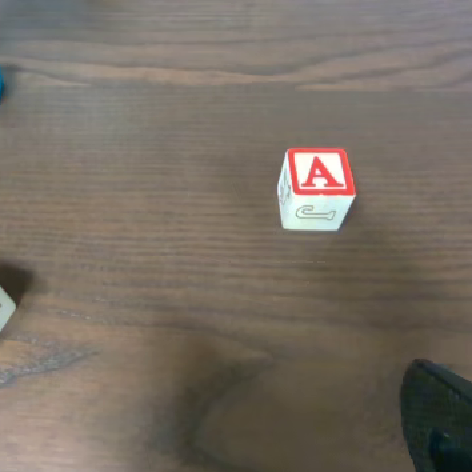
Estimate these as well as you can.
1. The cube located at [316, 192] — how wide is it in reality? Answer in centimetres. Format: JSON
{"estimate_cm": 3.7}
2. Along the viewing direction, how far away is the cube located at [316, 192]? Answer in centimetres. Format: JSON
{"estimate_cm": 20.2}
